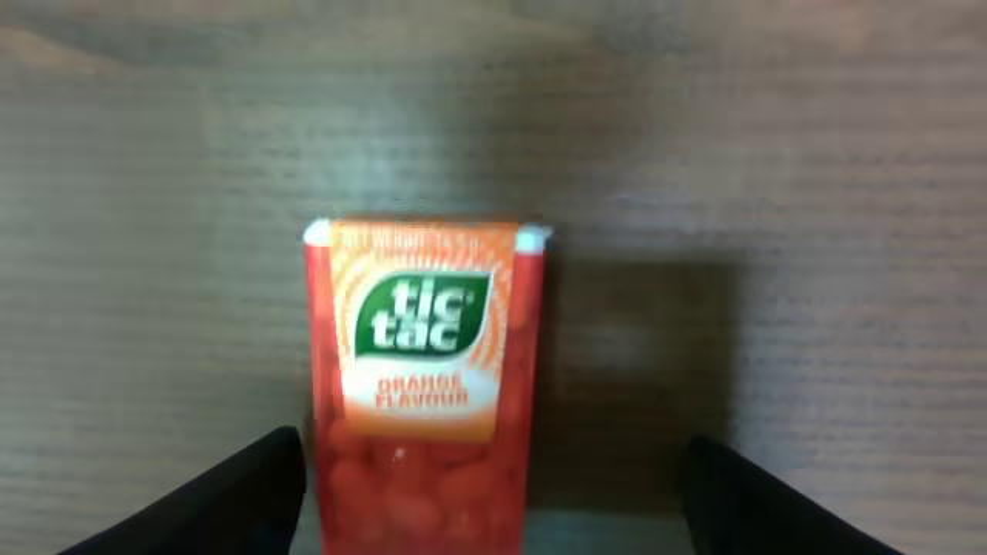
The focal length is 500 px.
How much space is there between your fingertips and the loose orange candy box at (424, 384) (cm)? Roughly is fine. Number only.
Answer: 3
